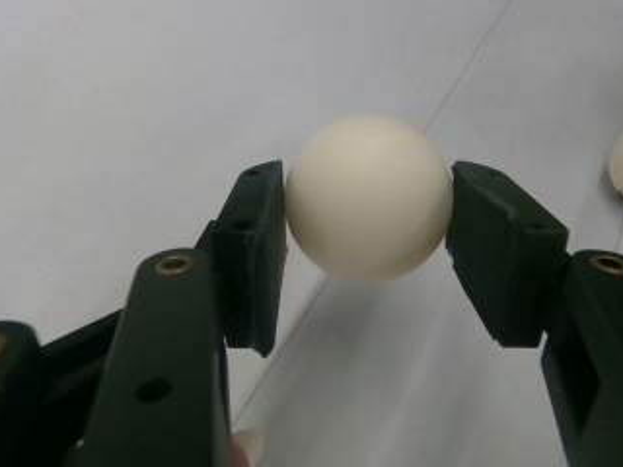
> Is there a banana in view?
No, there is no banana in view.
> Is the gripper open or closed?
Closed around a ball
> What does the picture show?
A dark gripper holds a smooth, off-white ball above a pale surface marked by thin lines.
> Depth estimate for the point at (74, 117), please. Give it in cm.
About 17.7 centimeters.
